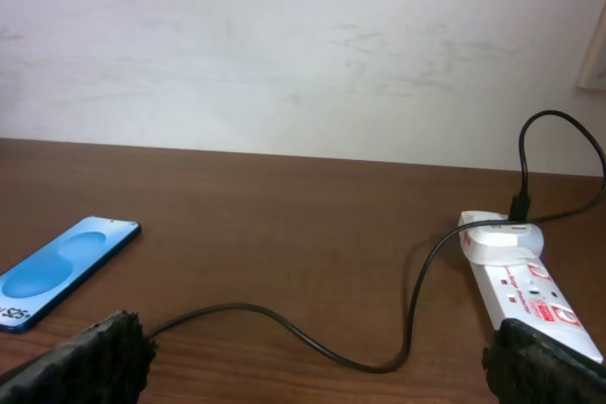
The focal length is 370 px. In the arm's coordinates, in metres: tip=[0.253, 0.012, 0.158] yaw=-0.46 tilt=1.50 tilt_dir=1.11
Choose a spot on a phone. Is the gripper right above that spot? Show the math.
Phone: at (13, 302)
Going straight down, the gripper lands: below the picture
Gap right in the picture ≈ -0.261 m
Gap up in the picture ≈ 0.163 m
Picture right, in the arm's axes = (cos(yaw), sin(yaw)) = (cos(-0.46), sin(-0.46)) = (0.896, -0.444)
Picture up, in the arm's axes = (-sin(yaw), cos(yaw)) = (0.444, 0.896)
Move = gap right * picture right + gap up * picture up = -0.261 * (0.896, -0.444) + 0.163 * (0.444, 0.896) = (-0.161, 0.262) m
New position = tip + move = (0.253, 0.012) + (-0.161, 0.262) = (0.092, 0.274) m
Distance to move = sqrt((-0.161)^2 + 0.262^2) = 0.308 m
Lined up (within 0.02 m)? 0.308 >= 0.02, so no
